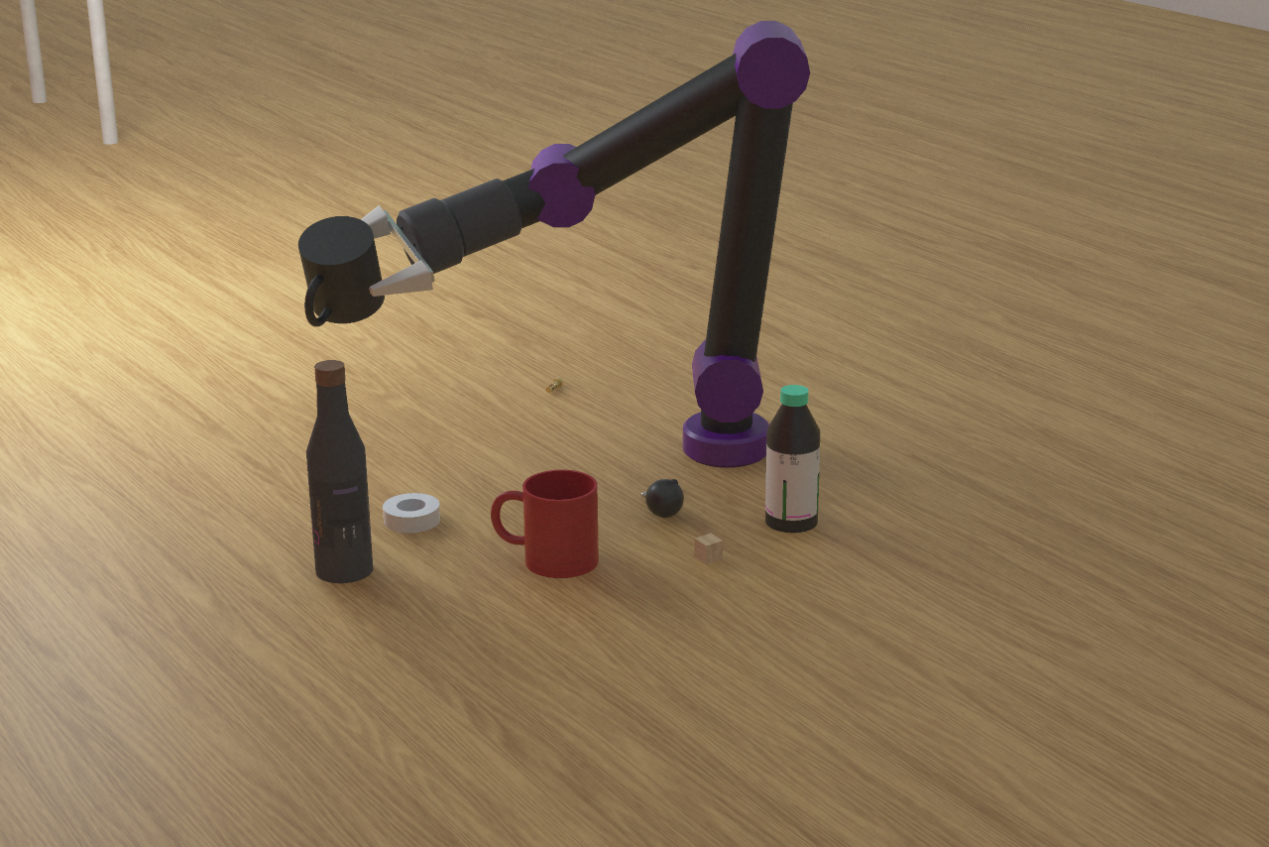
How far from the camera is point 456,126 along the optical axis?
12.462 ft

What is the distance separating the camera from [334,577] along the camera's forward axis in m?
2.10

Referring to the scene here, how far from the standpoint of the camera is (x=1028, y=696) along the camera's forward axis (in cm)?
187.7

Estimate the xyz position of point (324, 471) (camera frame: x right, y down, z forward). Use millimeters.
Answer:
(-314, 49, 2049)

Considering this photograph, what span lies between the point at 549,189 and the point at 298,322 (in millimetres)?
616

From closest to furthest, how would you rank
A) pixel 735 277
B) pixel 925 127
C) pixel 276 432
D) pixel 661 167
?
pixel 735 277 < pixel 276 432 < pixel 661 167 < pixel 925 127

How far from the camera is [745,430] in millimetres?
2367

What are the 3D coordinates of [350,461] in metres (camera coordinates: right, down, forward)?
(-0.288, 0.039, 2.050)

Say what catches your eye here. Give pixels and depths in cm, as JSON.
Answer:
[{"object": "bottle", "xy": [792, 464], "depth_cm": 216.5}]

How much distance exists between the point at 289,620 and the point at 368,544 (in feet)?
0.41

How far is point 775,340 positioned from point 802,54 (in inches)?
24.96

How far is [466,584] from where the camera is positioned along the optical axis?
2.09m

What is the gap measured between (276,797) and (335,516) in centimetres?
40.3

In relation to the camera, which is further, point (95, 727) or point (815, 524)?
point (815, 524)

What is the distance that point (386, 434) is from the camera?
2.46m

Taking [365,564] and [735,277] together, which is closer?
[365,564]

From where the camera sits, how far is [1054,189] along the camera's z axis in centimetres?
338.1

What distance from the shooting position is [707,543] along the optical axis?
212.8cm
